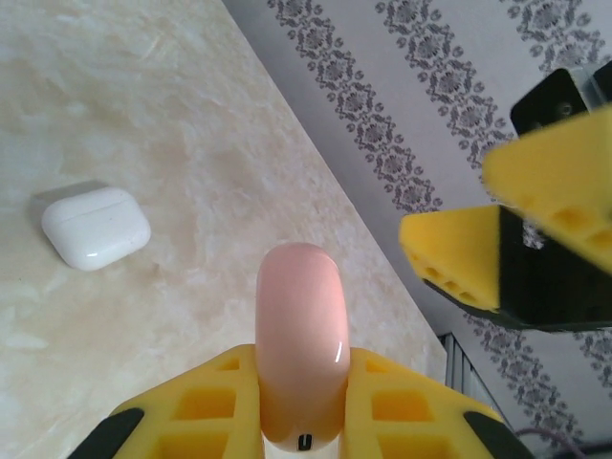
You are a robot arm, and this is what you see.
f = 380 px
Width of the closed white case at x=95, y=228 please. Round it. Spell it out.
six centimetres

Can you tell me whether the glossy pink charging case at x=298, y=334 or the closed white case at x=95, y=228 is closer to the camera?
the glossy pink charging case

